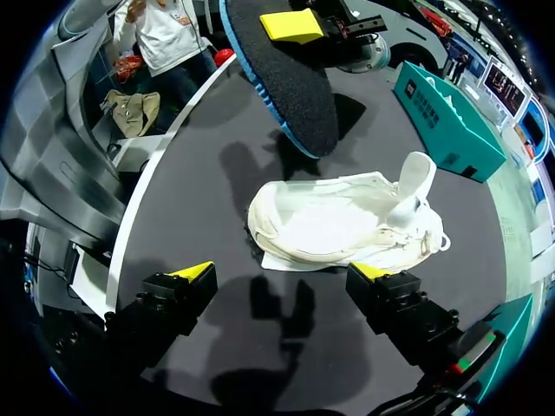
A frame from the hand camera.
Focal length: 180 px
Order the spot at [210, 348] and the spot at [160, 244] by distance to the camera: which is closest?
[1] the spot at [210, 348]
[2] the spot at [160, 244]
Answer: [1]
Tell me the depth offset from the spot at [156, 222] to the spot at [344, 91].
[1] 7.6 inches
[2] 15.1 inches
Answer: [1]
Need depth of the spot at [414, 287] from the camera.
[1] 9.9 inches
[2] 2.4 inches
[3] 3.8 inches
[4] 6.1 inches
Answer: [2]
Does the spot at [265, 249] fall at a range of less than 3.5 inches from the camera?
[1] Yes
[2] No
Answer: [2]
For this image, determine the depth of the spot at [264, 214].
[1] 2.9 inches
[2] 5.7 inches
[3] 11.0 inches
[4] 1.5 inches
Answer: [2]
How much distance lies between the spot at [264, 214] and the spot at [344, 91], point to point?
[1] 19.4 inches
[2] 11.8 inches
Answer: [1]
